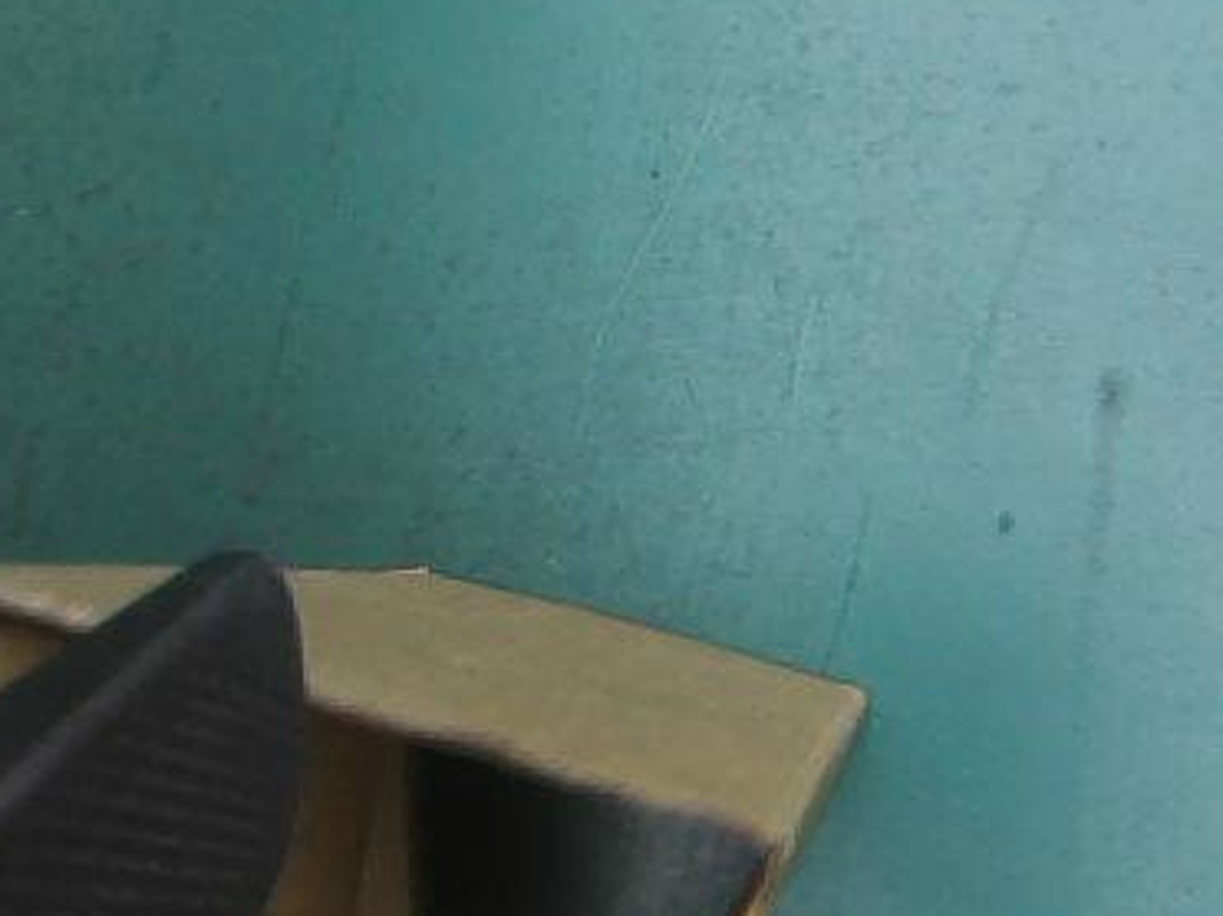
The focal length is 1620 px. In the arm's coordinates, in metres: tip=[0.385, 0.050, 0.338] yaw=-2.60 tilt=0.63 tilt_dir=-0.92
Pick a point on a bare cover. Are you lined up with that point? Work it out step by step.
Bare cover: pixel (1122, 31)
Going straight down, the gripper lands at: (929, 682)
Gap right in the picture ≈ 0.045 m
Gap up in the picture ≈ 0.155 m
Picture right, in the arm's axes = (cos(yaw), sin(yaw)) = (cos(-2.60), sin(-2.60)) = (-0.857, -0.516)
Picture up, in the arm's axes = (-sin(yaw), cos(yaw)) = (0.516, -0.857)
Move = gap right × picture right + gap up × picture up = 0.045 × (-0.857, -0.516) + 0.155 × (0.516, -0.857) = (0.041, -0.156) m
New position = tip + move = (0.385, 0.050) + (0.041, -0.156) = (0.426, -0.106) m
Distance to move = √(0.041² + (-0.156)²) = 0.161 m
Lined up (within 0.02 m)? 0.161 ≥ 0.02, so no
